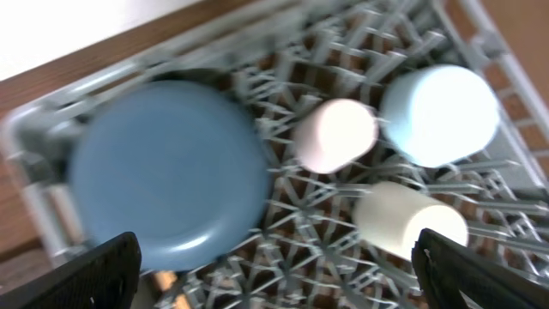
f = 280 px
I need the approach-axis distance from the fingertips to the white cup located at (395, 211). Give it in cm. 14.3
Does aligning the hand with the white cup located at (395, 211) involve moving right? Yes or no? Yes.
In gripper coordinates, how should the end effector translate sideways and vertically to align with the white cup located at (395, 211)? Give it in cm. right: 11.5 and down: 8.7
